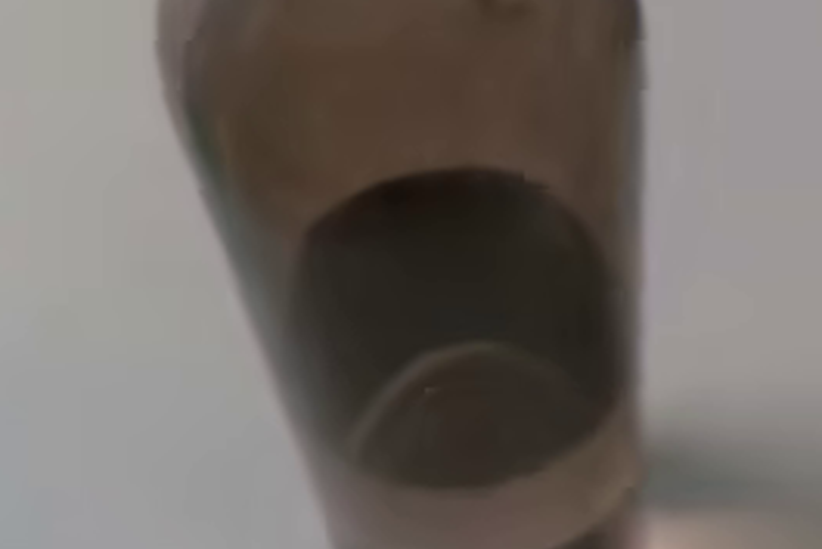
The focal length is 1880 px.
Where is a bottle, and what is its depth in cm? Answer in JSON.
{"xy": [407, 79], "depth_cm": 24.8}
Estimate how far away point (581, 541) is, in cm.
35.7
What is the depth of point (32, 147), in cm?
48.2
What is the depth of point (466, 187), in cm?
26.2
